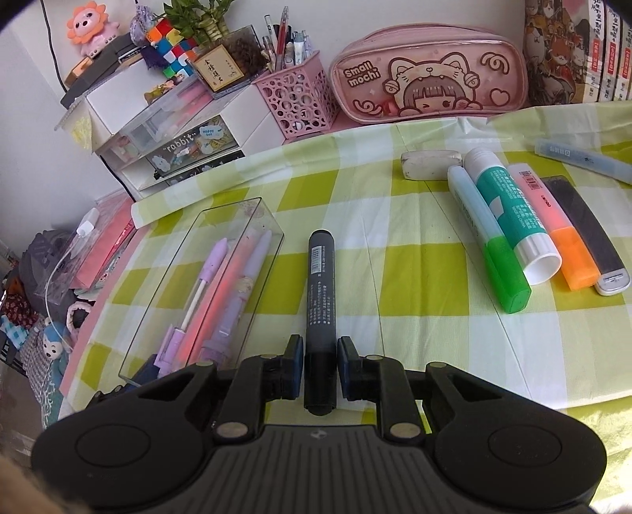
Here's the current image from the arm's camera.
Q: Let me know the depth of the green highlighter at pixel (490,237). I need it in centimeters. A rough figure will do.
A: 15cm
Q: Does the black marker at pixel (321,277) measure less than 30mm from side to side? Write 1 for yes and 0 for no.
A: 1
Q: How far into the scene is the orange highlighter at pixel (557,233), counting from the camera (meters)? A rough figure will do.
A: 0.14m
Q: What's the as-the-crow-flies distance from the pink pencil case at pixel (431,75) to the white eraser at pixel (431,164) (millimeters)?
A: 124mm
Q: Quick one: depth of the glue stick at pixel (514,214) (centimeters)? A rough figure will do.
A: 15cm
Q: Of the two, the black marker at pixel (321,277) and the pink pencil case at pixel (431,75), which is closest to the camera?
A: the black marker
